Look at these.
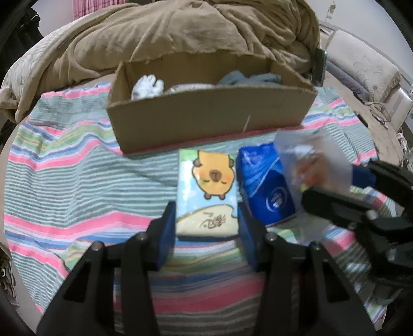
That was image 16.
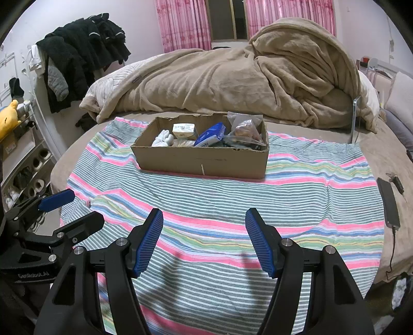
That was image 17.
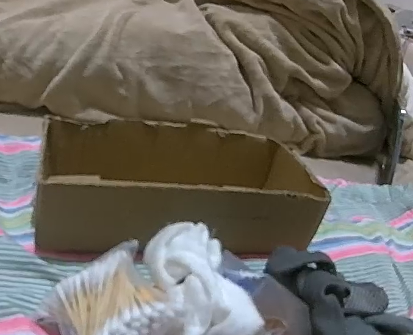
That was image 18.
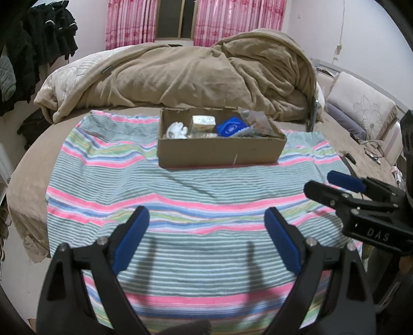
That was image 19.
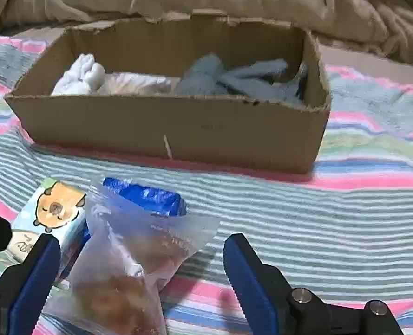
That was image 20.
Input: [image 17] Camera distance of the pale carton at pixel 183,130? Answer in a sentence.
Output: The pale carton at pixel 183,130 has a depth from the camera of 31.5 cm.
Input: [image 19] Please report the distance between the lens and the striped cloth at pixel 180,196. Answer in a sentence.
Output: The distance from the camera to the striped cloth at pixel 180,196 is 24.0 cm.
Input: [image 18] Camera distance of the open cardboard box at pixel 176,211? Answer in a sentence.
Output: Looking through the camera, the open cardboard box at pixel 176,211 is about 28.0 cm away.
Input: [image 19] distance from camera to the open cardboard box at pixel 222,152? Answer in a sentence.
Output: The range from the camera to the open cardboard box at pixel 222,152 is 28.1 cm.
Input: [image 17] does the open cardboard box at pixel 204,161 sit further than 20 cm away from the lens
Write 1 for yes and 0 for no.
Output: 1
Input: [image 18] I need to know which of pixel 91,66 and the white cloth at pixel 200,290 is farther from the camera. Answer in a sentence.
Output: Measured from the camera, the farther of pixel 91,66 and the white cloth at pixel 200,290 is pixel 91,66.
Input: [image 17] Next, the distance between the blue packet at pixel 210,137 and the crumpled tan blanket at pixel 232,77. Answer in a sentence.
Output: The distance of the blue packet at pixel 210,137 from the crumpled tan blanket at pixel 232,77 is about 32.9 cm.
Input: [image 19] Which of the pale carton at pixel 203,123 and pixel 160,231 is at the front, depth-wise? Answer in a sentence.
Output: When the pale carton at pixel 203,123 and pixel 160,231 are compared by distance to the camera, the closer is pixel 160,231.
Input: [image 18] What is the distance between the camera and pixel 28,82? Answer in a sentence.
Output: From the lens, pixel 28,82 is about 51.7 cm away.
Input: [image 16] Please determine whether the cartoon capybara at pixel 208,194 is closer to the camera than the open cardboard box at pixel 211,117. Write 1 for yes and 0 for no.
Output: 1
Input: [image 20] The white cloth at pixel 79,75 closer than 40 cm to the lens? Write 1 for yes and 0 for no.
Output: 1
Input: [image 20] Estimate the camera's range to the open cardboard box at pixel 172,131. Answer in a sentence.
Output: The camera sees the open cardboard box at pixel 172,131 at a depth of 19.9 cm.
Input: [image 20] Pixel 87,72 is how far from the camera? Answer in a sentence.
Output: From where the picture was taken, pixel 87,72 is about 25.1 cm away.
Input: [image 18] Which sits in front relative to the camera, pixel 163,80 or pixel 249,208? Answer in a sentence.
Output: In the comparison between pixel 163,80 and pixel 249,208, the closer to the camera is pixel 249,208.
